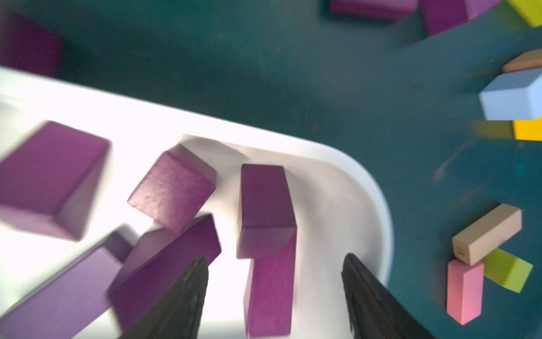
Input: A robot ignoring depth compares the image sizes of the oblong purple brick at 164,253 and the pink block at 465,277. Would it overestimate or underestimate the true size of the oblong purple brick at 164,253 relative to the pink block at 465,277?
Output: Overestimate.
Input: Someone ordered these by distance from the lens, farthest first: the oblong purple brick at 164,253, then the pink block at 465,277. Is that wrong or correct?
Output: Wrong.
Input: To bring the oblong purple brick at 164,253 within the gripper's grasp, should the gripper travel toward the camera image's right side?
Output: No.
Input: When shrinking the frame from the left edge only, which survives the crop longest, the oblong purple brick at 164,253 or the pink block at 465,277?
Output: The pink block.
